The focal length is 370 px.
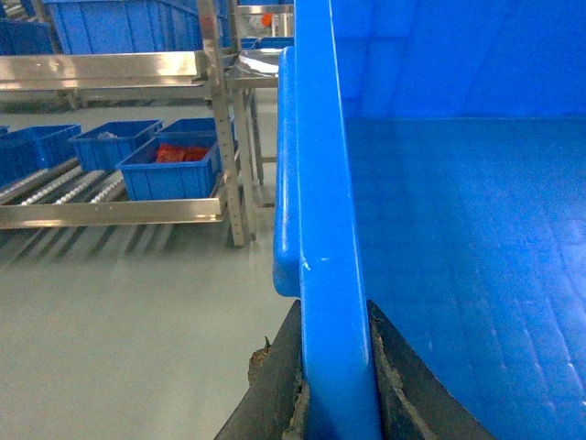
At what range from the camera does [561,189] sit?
295mm

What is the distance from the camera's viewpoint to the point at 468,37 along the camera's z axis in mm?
257

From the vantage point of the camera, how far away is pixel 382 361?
0.08m

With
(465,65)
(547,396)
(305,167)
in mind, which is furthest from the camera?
(465,65)

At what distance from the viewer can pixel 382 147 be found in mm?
308

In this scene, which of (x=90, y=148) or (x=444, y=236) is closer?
(x=444, y=236)

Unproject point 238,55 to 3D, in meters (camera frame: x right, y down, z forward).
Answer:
(-0.299, -0.803, 1.716)

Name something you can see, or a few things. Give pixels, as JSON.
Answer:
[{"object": "roller shelf", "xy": [83, 188]}]

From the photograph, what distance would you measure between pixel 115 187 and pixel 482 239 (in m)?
1.59

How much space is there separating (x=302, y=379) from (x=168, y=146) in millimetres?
1838

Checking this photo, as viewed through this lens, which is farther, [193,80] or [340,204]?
[193,80]

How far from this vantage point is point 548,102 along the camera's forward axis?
0.32 metres

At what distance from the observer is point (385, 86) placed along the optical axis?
0.29 m

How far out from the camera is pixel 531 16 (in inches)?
9.75

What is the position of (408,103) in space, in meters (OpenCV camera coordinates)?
(0.089, -0.104, 0.309)

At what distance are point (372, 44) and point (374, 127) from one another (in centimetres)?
7.4

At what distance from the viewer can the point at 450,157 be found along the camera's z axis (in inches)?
12.05
